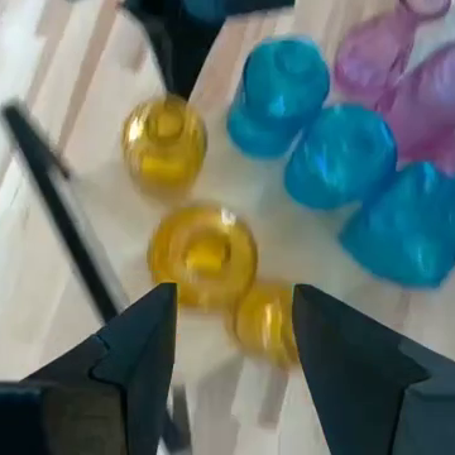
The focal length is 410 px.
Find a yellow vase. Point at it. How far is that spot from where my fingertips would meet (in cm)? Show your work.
Where the fingertips would meet: pixel (241, 302), depth ≈ 11.0 cm
Yellow vase: pixel (202, 252), depth ≈ 25.6 cm
Forward = object depth - fingertip depth = 25.6 - 11.0 = 14.6 cm
Right of the fingertips ≈ -1.1 cm
Down from the fingertips ≈ -0.6 cm
Straight-line distance = √(forward² + right² + down²) = √(14.6² + (-1.1)² + (-0.6)²) = 14.7 cm
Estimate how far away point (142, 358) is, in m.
0.066
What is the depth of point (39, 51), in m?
0.406
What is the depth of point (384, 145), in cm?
27.3
